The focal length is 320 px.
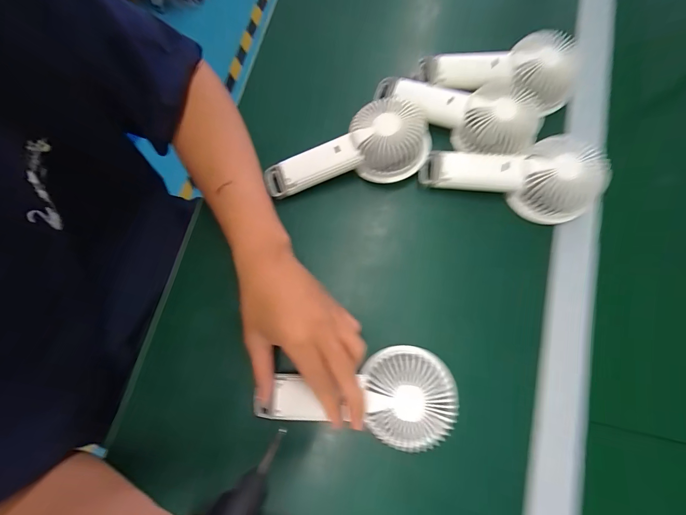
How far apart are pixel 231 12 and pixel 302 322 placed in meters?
1.51

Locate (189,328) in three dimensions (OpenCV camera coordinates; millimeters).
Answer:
(-163, 75, 335)

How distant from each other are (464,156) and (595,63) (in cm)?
87.1

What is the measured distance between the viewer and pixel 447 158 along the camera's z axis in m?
0.35

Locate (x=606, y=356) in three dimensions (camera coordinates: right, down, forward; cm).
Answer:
(36.1, 13.5, 43.3)

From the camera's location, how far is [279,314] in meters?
0.27

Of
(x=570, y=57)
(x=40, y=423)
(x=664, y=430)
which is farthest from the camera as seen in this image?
(x=664, y=430)

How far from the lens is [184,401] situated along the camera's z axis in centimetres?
32.1

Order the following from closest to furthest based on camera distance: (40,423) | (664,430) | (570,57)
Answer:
1. (40,423)
2. (570,57)
3. (664,430)

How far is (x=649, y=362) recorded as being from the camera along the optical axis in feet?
1.34

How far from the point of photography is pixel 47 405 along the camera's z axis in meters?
0.28

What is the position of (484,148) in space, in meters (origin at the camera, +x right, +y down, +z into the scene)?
(0.154, -0.118, 0.344)

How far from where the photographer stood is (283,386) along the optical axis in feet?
0.97

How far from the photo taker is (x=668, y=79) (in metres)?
0.77

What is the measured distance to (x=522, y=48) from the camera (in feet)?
1.20

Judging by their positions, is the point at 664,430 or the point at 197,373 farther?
the point at 664,430

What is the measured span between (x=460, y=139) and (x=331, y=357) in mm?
283

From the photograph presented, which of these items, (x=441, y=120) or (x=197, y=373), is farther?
(x=441, y=120)

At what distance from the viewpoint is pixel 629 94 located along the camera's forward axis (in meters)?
0.83

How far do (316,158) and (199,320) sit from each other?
0.21 metres

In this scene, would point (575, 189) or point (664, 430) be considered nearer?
point (575, 189)

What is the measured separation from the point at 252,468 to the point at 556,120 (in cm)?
51.8

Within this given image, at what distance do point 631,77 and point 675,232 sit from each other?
0.75 metres
